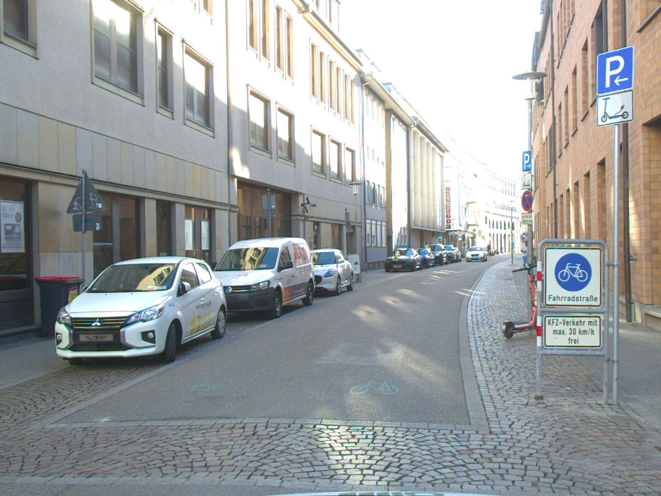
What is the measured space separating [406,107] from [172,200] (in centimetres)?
4475

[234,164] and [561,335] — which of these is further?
[234,164]

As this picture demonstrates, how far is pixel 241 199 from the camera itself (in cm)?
2471

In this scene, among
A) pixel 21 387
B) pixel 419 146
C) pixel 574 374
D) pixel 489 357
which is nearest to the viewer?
pixel 574 374

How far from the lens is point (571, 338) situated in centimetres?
683

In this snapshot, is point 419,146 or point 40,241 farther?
point 419,146

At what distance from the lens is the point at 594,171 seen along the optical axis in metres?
18.7

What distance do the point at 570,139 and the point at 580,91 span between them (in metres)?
3.32

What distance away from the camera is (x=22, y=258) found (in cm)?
1225

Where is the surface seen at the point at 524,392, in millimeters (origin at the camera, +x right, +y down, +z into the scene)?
(2098, 1484, 7129)

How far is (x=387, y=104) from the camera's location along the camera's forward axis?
49738mm

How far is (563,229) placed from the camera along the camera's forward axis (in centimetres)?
2938

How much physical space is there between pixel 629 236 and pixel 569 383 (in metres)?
6.13

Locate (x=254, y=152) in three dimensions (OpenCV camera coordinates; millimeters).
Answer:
(-2777, -3345, 24564)

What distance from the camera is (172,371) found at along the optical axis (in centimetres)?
913

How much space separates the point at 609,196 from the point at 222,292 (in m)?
11.1

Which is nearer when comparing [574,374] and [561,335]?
[561,335]

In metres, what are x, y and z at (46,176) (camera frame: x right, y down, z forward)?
(-5.29, -1.27, 12.63)

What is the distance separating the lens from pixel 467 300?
18278 millimetres

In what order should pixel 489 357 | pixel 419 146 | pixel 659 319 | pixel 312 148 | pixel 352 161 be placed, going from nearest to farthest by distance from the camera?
pixel 489 357, pixel 659 319, pixel 312 148, pixel 352 161, pixel 419 146

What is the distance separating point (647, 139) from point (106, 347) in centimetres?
981

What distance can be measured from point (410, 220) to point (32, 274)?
4737 centimetres

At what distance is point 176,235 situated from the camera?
60.6 ft
